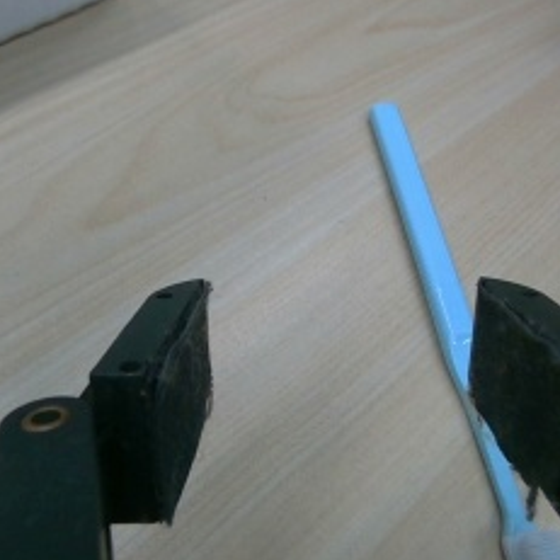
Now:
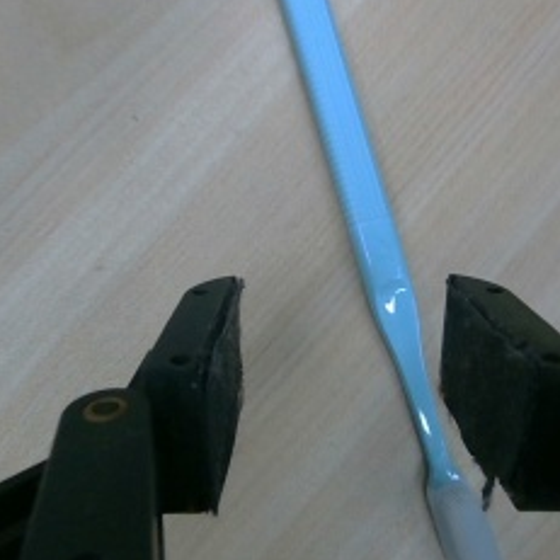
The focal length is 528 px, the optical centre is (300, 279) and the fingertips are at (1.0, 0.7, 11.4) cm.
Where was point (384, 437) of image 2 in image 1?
[456, 482]
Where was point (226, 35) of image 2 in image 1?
[337, 160]
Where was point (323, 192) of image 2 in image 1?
[404, 269]
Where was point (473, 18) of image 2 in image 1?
[512, 176]
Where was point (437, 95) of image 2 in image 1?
[489, 218]
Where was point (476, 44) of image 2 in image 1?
[515, 192]
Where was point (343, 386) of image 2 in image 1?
[418, 427]
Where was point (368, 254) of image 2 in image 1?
[445, 311]
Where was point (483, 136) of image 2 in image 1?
[526, 250]
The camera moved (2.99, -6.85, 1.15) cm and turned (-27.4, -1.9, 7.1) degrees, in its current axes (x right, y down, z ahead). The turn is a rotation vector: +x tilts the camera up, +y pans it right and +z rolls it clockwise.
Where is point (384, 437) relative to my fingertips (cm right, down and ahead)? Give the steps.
In image 1: (456, 482)
Lens distortion: small
Corrected for the turn = (456, 482) rotated by (27.4, 1.9, -7.1) degrees = (474, 201)
Parallax in y = 201 − 437 = -236 px
Pixels from centre = 201 − 279 = -78 px
Depth = (focal length × move down − pixels from centre × move ahead) ÷ parallax = (528 × (-6.85) − (-78) × 1.15) ÷ (-236) = (-3616.8 − (-89.7)) ÷ (-236) = -3527.1 ÷ (-236) = 14.9 cm
Right of the camera = (x − centre x) × depth ÷ focal length = (384 − 300) × 14.9 ÷ 528 = 2.4 cm
Down from the camera = (y − centre y) × depth ÷ focal length = (437 − 279) × 14.9 ÷ 528 = 4.5 cm
Offset = (right, down, depth) − fingertips = (2.4, 4.5, 14.9) − (1.0, 0.7, 11.4) = (1.4, 3.8, 3.5) cm
Between the fingers? no
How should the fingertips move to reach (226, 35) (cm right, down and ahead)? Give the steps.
In image 1: (337, 160)
Lens distortion: small
Corrected for the turn = (337, 160) rotated by (27.4, 1.9, -7.1) degrees = (330, -173)
Parallax in y = -173 − 35 = -208 px
Pixels from centre = -173 − 279 = -452 px
Depth = (focal length × move down − pixels from centre × move ahead) ÷ parallax = (528 × (-6.85) − (-452) × 1.15) ÷ (-208) = (-3616.8 − (-519.8)) ÷ (-208) = -3097 ÷ (-208) = 14.9 cm
Right of the camera = (x − centre x) × depth ÷ focal length = (226 − 300) × 14.9 ÷ 528 = -2.1 cm
Down from the camera = (y − centre y) × depth ÷ focal length = (35 − 279) × 14.9 ÷ 528 = -6.9 cm
Offset = (right, down, depth) − fingertips = (-2.1, -6.9, 14.9) − (1.0, 0.7, 11.4) = (-3.1, -7.6, 3.5) cm
Between the fingers? no
